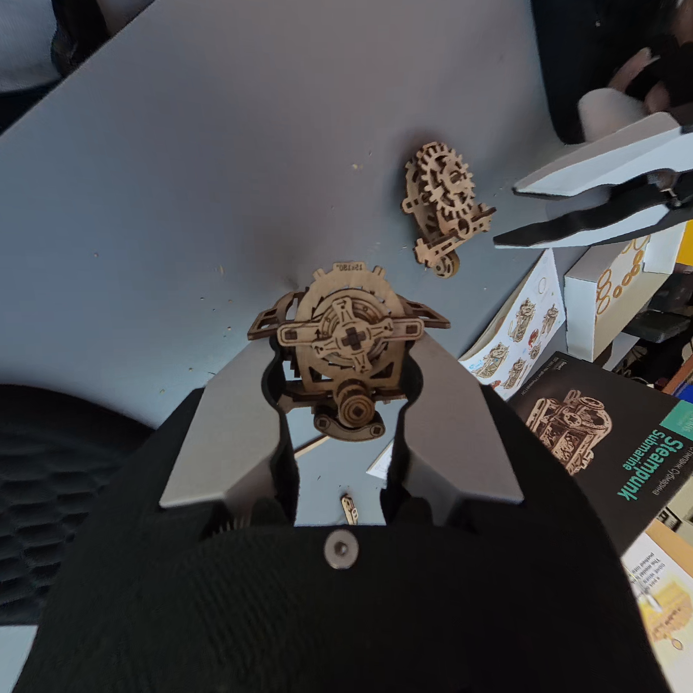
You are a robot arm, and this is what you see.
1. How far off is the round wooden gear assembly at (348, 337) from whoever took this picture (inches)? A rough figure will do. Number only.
4
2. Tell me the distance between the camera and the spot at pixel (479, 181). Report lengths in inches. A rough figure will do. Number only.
9
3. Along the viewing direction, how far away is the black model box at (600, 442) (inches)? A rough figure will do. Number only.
13
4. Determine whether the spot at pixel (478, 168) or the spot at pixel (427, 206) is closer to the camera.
spot at pixel (427, 206)
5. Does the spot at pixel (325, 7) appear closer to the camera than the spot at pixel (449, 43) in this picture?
yes
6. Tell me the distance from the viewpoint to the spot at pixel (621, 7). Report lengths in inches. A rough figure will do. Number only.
7
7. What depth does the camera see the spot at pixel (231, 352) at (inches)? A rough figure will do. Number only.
7
